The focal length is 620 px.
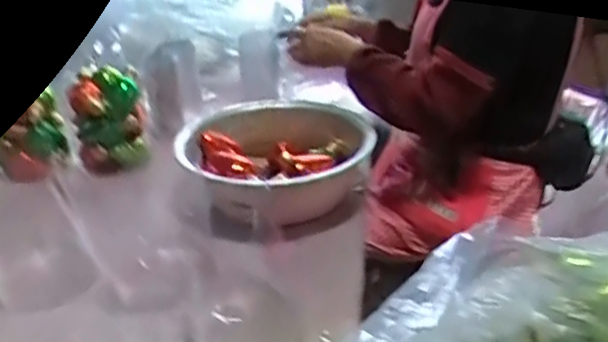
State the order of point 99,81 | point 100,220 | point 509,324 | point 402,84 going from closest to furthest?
1. point 509,324
2. point 100,220
3. point 402,84
4. point 99,81

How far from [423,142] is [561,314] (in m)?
0.42

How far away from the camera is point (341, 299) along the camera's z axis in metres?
0.75

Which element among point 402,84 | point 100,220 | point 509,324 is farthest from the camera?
point 402,84

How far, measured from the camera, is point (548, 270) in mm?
714

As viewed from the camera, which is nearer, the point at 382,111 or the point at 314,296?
the point at 314,296

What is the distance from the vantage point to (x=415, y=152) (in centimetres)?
111.0

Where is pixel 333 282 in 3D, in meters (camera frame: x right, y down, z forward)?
(0.036, 0.136, 0.756)

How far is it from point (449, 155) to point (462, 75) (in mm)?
166

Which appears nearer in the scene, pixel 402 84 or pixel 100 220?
pixel 100 220

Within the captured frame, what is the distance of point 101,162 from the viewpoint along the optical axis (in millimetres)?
1004

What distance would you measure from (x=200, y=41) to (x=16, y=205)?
0.88 metres

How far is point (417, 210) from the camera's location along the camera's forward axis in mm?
1060

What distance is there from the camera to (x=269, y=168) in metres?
1.02

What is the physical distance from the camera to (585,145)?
1.22m

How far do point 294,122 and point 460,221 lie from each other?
32.5 cm

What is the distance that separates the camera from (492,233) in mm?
685

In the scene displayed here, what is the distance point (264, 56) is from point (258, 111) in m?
0.18

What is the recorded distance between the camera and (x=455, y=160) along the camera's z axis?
1.05 meters

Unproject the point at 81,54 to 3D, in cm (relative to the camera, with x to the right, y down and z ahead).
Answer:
(-52.4, -27.3, 145.1)

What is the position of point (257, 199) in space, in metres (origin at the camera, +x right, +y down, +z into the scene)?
(-0.058, 0.036, 0.778)

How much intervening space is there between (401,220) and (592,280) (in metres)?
0.40

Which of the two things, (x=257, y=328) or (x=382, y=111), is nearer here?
(x=257, y=328)
